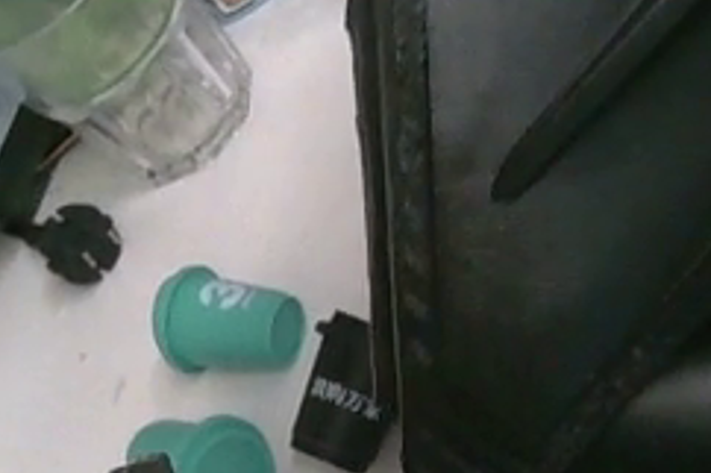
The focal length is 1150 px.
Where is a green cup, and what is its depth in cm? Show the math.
Location: (215, 324)
Edges: (154, 320), (304, 320)
Span in pixels = 304 - 154 = 150 px
True span ≈ 4.8 cm
Distance = focal length × true span / span in pixels = 1150 × 4.8 / 150 = 36.8 cm
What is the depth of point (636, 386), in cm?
11.5
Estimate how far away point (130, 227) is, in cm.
45.6
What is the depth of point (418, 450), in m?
0.116
